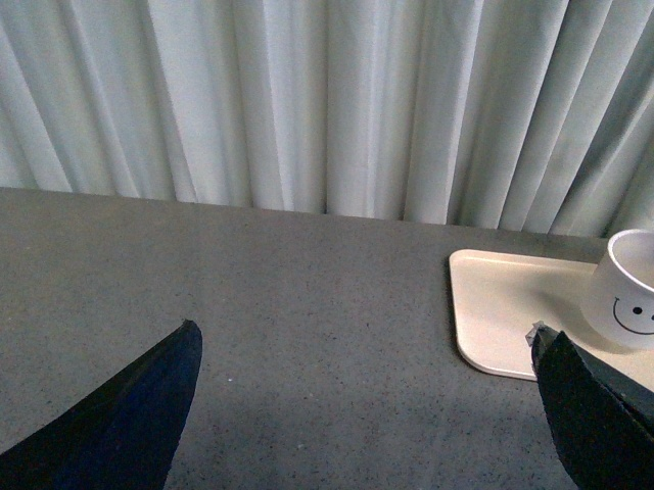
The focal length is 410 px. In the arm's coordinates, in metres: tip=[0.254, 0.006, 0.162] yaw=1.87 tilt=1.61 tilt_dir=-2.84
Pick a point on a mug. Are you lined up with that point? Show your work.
Mug: at (618, 295)
Spot straight below the gripper: below the image
Gap right in the image ≈ 0.271 m
Gap up in the image ≈ 0.235 m
Image right, in the arm's axes = (cos(yaw), sin(yaw)) = (cos(1.87), sin(1.87)) = (-0.295, 0.956)
Image up, in the arm's axes = (-sin(yaw), cos(yaw)) = (-0.956, -0.295)
Move = gap right × image right + gap up × image up = 0.271 × (-0.295, 0.956) + 0.235 × (-0.956, -0.295) = (-0.305, 0.190) m
Goal = tip + move = (0.254, 0.006) + (-0.305, 0.190) = (-0.051, 0.196) m
Distance to move = √((-0.305)² + 0.190²) = 0.359 m
Lined up (within 0.02 m)? 0.359 ≥ 0.02, so no
